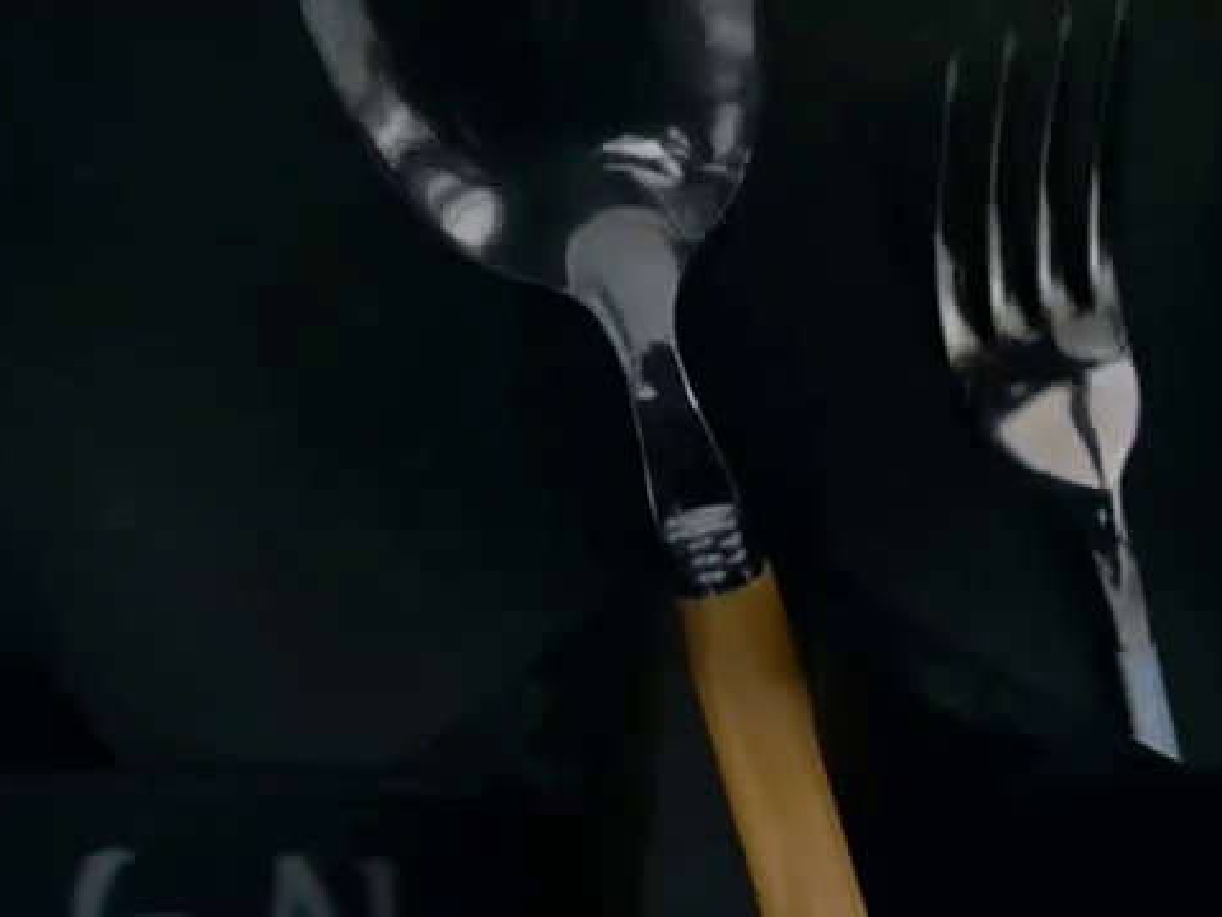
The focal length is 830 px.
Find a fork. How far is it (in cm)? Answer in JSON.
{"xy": [1039, 365], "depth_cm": 9.9}
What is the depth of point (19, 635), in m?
0.11
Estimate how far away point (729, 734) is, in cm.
10.2
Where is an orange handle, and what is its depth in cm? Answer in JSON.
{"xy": [742, 645], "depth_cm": 10.0}
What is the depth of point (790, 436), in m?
0.10
